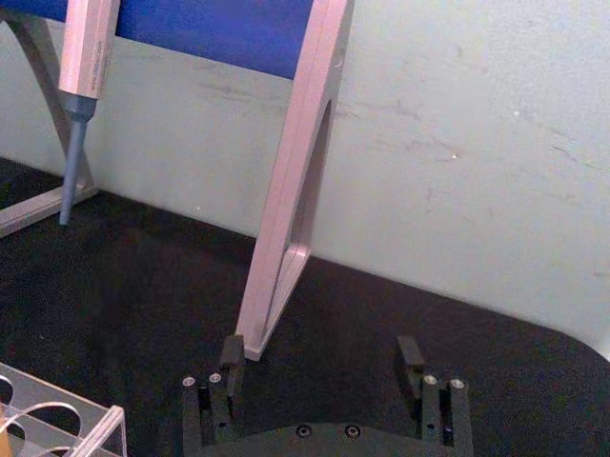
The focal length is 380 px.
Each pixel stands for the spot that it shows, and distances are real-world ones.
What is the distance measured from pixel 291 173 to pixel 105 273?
0.214 metres

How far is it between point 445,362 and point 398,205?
0.525 feet

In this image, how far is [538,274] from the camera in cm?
39.4

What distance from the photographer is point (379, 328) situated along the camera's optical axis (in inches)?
13.93

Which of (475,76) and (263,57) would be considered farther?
(475,76)

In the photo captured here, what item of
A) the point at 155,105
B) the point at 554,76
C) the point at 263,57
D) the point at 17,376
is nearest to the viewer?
the point at 17,376

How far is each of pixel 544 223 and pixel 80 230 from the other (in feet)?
1.571

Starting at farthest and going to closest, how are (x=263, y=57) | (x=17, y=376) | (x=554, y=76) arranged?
1. (x=554, y=76)
2. (x=263, y=57)
3. (x=17, y=376)

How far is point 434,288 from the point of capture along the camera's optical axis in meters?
0.427

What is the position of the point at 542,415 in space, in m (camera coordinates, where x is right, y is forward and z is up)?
(0.196, 0.303, -0.153)

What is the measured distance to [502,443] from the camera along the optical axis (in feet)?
0.901

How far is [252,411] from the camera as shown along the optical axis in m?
0.260

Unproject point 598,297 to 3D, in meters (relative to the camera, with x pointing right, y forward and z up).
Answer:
(0.310, 0.390, -0.072)

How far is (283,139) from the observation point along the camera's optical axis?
9.92 inches

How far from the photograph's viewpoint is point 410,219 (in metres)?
0.401

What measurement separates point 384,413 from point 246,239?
0.243m

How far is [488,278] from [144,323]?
0.349 meters

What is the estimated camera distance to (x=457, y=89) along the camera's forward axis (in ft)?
1.109

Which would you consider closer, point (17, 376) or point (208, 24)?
point (17, 376)

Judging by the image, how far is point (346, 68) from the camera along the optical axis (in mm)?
352

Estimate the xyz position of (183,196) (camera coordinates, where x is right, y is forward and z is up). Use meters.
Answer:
(-0.146, 0.459, 0.039)

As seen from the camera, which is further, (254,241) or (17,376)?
(254,241)

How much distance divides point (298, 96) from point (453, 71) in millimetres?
172
